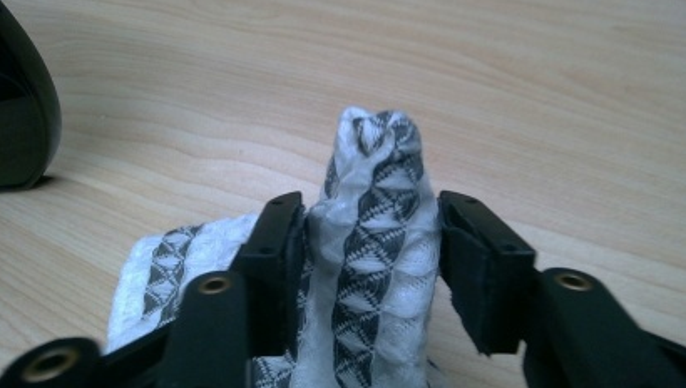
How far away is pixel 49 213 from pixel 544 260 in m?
0.234

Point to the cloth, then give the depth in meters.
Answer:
(375, 236), 0.086 meters

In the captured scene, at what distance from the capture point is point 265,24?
251 millimetres

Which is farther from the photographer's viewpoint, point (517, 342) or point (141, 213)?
point (141, 213)

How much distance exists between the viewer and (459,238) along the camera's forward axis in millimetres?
83

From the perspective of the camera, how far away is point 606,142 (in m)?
0.184

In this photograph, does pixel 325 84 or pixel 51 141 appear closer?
pixel 51 141

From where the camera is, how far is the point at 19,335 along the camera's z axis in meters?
0.148

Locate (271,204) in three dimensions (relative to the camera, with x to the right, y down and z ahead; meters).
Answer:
(-0.019, 0.003, 0.095)

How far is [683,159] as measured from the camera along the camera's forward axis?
17.7 cm

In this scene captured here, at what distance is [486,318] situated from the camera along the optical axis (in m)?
0.073

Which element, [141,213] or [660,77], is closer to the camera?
[141,213]

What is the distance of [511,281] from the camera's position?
70 mm

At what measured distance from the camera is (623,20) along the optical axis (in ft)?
0.768

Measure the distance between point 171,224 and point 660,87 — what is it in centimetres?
27.0

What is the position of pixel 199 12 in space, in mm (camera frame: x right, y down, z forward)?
(-104, -132, 263)

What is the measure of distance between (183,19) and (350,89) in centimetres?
14.4

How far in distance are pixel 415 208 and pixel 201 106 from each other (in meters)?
0.169
